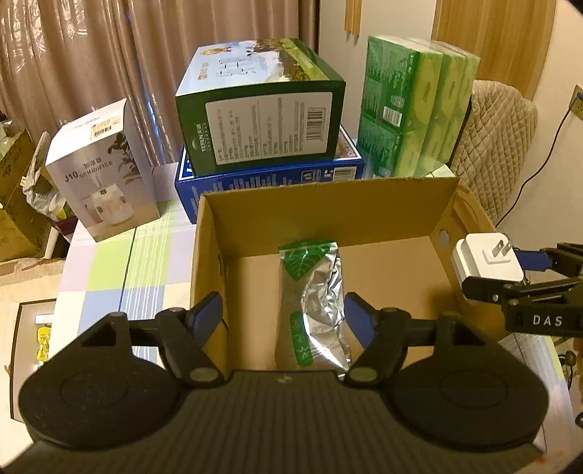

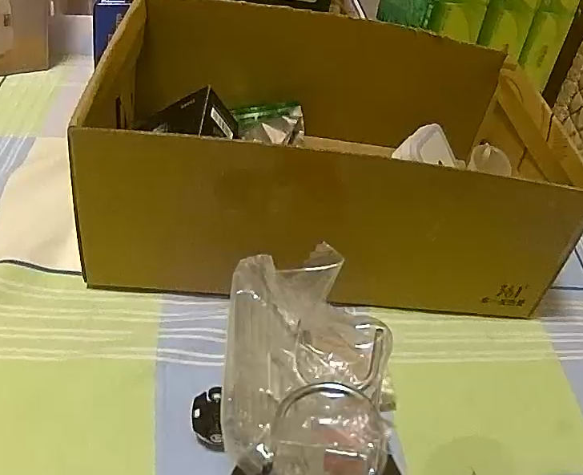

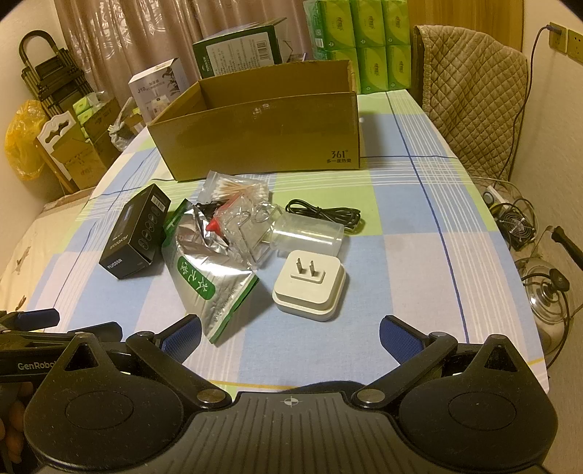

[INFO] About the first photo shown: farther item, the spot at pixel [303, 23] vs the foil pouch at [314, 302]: the spot at pixel [303, 23]
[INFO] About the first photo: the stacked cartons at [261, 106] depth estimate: 29.4 centimetres
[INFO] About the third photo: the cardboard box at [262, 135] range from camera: 37.2 centimetres
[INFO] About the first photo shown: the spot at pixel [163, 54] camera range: 97.6 centimetres
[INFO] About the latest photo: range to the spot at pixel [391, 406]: 5.6 centimetres
